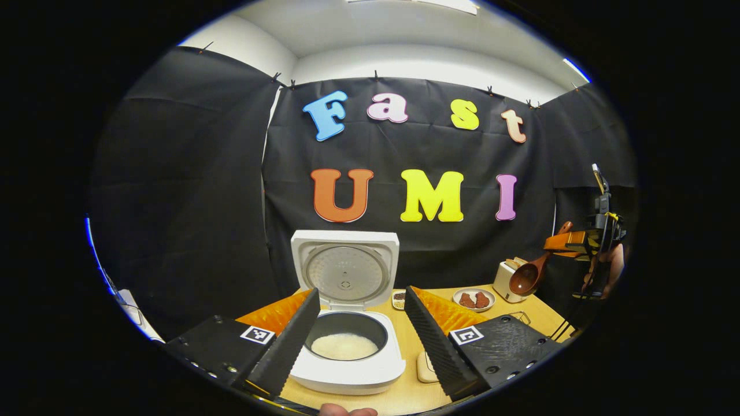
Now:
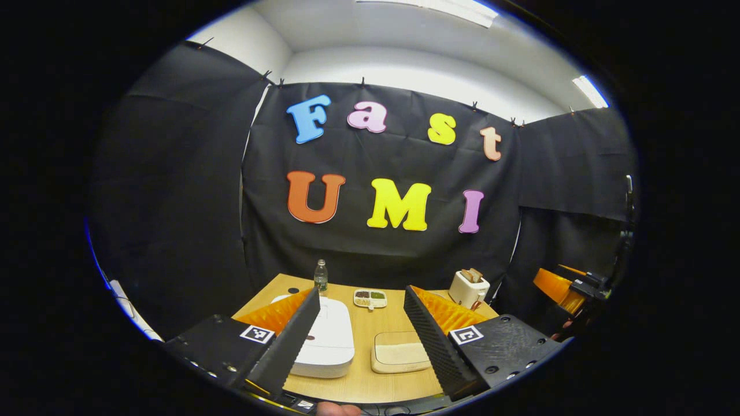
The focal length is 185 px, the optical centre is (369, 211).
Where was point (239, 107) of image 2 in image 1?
[253, 108]
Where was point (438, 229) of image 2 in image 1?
[475, 218]
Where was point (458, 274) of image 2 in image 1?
[502, 264]
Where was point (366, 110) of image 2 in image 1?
[384, 101]
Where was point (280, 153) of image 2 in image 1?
[301, 153]
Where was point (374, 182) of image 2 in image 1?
[404, 174]
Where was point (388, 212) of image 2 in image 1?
[421, 205]
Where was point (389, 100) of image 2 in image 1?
[406, 90]
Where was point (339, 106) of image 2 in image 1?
[357, 100]
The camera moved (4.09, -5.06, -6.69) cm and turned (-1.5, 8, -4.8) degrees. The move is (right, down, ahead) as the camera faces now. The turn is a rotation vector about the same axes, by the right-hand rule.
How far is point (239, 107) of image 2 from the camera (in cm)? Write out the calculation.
Match in image 1: (253, 108)
Lens distortion: too large to triangulate
Depth by eye ≈ 67.1 cm
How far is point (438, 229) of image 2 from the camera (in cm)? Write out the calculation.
Match in image 1: (475, 218)
Lens distortion: too large to triangulate
Depth by eye ≈ 98.4 cm
